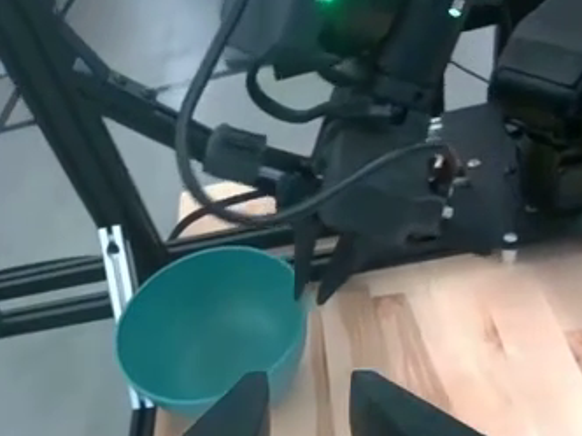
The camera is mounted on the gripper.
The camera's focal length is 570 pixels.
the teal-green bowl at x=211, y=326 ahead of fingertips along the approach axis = 32.7 cm
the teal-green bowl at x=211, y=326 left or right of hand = Left
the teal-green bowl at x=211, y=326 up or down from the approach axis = Down
